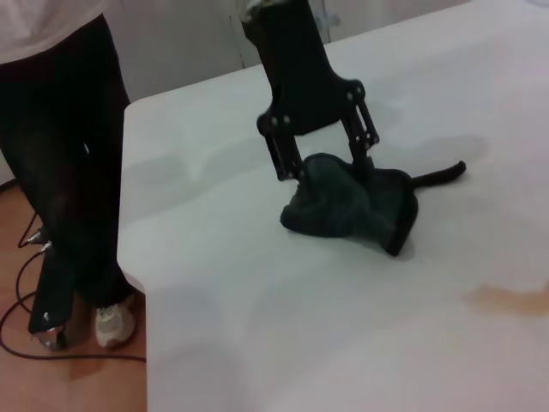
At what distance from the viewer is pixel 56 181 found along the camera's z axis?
119.8 centimetres

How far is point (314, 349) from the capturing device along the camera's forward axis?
1.056 ft

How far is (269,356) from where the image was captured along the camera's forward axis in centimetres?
32.5

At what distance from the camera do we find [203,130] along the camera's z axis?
2.023 ft

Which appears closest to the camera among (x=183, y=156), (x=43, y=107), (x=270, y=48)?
(x=270, y=48)

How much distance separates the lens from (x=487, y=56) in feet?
2.063

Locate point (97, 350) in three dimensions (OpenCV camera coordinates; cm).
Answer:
(-49.4, 38.6, 141.5)

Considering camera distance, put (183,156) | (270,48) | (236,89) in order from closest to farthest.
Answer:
(270,48), (183,156), (236,89)

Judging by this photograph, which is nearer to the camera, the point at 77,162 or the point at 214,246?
the point at 214,246

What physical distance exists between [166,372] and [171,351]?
17 mm

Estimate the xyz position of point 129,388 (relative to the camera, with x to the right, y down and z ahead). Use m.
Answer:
(-0.370, 0.444, 1.290)

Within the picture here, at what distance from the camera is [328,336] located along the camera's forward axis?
328 mm

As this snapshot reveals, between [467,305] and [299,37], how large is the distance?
206mm

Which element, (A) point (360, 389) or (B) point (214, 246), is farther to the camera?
(B) point (214, 246)

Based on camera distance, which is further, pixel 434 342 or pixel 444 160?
pixel 444 160

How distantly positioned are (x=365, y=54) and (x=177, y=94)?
0.265 meters

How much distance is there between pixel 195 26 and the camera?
6.381 ft

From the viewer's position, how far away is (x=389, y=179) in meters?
0.431

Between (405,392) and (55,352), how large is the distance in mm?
1373

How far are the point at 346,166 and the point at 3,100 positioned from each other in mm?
876

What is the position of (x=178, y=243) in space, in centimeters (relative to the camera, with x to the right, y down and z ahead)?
(-8.6, 3.0, 44.1)

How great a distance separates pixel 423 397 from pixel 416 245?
4.95 inches

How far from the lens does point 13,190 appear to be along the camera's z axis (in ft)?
7.379
